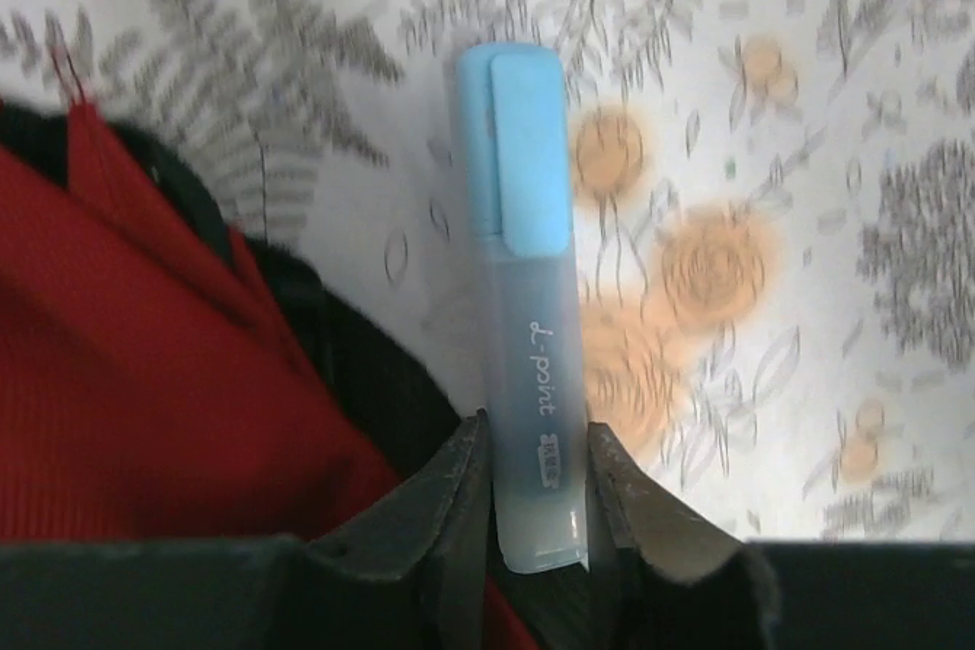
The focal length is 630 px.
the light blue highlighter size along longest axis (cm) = 12
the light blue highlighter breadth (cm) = 2
